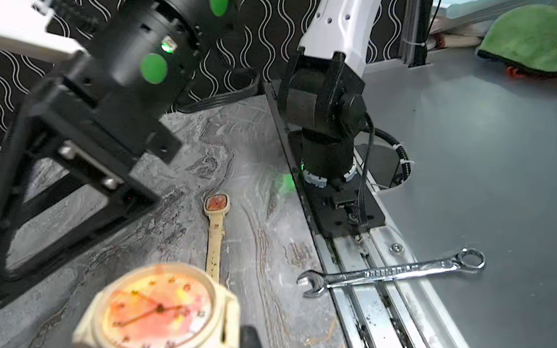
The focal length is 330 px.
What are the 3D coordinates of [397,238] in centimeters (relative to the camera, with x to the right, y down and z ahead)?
(12.3, 6.3, 37.3)

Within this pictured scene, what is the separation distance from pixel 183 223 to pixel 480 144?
1.342 feet

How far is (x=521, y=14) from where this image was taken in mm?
634

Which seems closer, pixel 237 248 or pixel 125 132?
pixel 125 132

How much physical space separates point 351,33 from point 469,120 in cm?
28.4

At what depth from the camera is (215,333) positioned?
0.255 feet

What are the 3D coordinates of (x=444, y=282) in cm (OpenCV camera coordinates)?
(15.1, 9.4, 33.3)

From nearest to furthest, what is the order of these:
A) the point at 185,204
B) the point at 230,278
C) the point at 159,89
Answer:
the point at 159,89
the point at 230,278
the point at 185,204

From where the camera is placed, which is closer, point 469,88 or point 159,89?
point 159,89

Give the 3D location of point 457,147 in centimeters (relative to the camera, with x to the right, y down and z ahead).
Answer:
(23.8, -3.6, 48.1)

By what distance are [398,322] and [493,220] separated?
6.26 inches

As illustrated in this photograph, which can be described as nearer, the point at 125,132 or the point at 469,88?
the point at 125,132

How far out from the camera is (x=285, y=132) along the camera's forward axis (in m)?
0.560

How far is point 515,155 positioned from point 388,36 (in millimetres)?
335

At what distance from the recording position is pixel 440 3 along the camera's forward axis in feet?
2.255

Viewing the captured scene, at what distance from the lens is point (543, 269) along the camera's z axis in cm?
33.6

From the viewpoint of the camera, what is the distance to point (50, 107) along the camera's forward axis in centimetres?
11.5

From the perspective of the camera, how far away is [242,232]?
0.396 meters

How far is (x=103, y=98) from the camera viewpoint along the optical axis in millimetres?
134

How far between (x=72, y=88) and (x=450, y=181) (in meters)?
0.425

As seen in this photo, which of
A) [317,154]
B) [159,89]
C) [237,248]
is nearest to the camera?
[159,89]

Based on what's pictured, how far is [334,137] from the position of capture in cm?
37.0

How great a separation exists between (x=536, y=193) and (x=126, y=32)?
0.448 m
